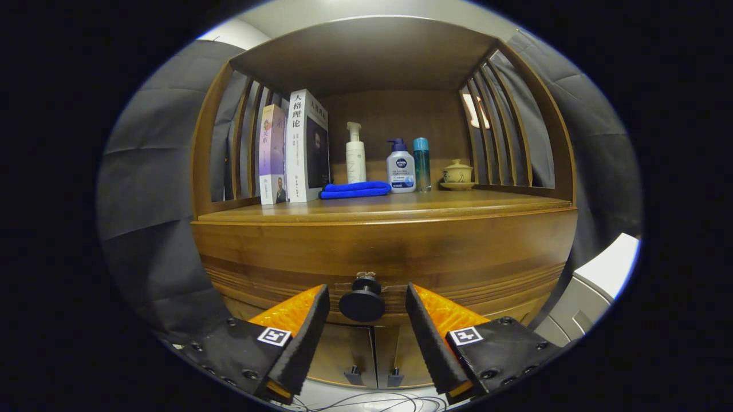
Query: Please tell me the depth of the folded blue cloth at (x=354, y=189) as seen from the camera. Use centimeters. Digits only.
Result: 35
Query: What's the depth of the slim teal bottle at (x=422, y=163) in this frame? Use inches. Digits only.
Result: 15
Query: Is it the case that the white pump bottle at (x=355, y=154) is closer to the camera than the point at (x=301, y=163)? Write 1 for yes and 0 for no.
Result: 0
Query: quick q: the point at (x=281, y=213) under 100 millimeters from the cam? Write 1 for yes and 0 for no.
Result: 0
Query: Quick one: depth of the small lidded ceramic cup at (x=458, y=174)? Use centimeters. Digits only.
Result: 38
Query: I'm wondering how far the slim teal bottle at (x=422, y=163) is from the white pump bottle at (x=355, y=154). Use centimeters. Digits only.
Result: 15
